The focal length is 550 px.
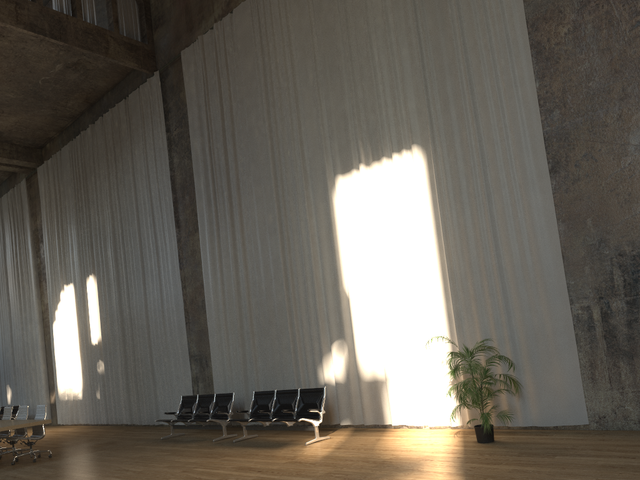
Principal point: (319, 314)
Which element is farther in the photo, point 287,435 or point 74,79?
point 74,79

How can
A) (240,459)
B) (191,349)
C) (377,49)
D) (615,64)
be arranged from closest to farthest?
1. (615,64)
2. (240,459)
3. (377,49)
4. (191,349)

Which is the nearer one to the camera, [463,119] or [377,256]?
[463,119]

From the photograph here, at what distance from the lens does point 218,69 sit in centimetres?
1184

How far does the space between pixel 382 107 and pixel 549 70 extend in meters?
2.65

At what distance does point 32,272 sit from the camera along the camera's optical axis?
19038 mm

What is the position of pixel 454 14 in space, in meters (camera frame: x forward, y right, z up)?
(8.07, 1.97, 4.41)

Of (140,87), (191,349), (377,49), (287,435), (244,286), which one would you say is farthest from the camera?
(140,87)

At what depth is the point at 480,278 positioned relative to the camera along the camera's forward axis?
311 inches

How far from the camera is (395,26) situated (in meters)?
8.71

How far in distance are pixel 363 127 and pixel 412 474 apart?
19.5 feet

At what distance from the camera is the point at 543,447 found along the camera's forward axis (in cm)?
643

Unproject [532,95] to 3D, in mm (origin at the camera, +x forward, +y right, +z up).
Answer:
(7357, 2842, 2933)

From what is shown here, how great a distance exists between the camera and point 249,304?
11302 millimetres

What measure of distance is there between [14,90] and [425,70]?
12.0 meters

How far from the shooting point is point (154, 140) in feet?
44.7

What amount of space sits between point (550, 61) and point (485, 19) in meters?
1.15

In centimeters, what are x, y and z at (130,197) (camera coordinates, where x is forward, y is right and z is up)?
(1445, -499, 306)

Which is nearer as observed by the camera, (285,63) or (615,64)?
(615,64)

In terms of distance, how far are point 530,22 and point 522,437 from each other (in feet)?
18.3

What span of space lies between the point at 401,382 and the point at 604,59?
5.23 m

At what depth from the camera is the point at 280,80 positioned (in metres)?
10.6

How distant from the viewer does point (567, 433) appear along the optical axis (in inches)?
278
